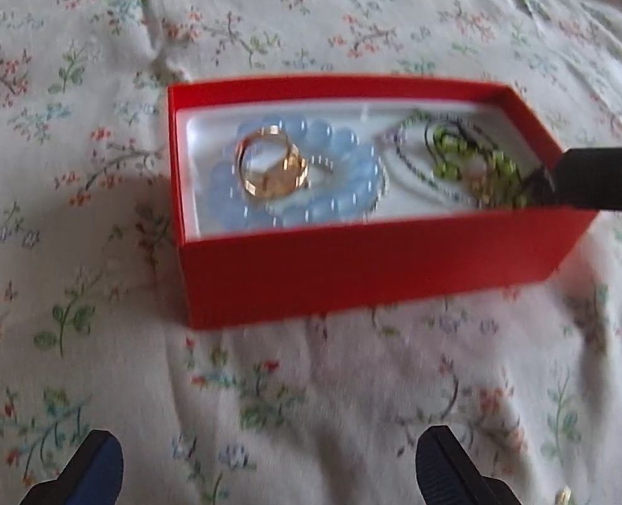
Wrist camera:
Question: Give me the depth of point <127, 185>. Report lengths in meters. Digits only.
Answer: 0.217

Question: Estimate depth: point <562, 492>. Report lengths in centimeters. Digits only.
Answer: 15.5

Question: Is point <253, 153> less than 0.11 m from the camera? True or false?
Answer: false

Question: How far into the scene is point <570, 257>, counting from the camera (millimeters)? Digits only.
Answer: 227

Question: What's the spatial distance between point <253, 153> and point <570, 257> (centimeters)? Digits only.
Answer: 17.7

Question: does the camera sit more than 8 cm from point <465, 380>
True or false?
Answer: true

